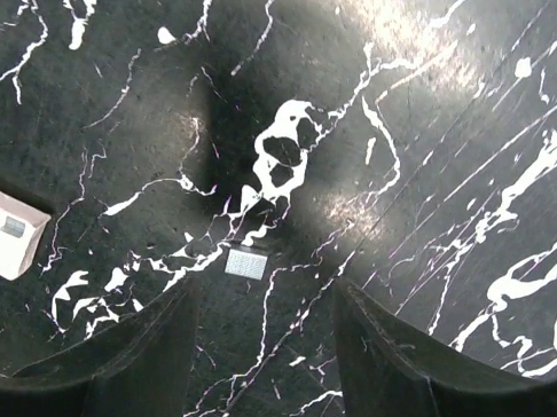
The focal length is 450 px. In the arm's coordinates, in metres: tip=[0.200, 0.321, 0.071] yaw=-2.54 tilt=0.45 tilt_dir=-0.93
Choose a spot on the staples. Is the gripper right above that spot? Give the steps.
Staples: at (248, 262)
Spot straight below the gripper: (267, 225)
Gap right in the picture ≈ -0.009 m
Gap up in the picture ≈ -0.017 m
Picture right, in the arm's axes = (cos(yaw), sin(yaw)) = (cos(-2.54), sin(-2.54)) = (-0.824, -0.566)
Picture up, in the arm's axes = (-sin(yaw), cos(yaw)) = (0.566, -0.824)
Move = gap right × picture right + gap up × picture up = -0.009 × (-0.824, -0.566) + (-0.017) × (0.566, -0.824) = (-0.002, 0.019) m
Target = tip + move = (0.200, 0.321) + (-0.002, 0.019) = (0.198, 0.340) m
Distance to move = √((-0.002)² + 0.019²) = 0.019 m
Lined up (within 0.02 m)? 0.019 < 0.02, so yes
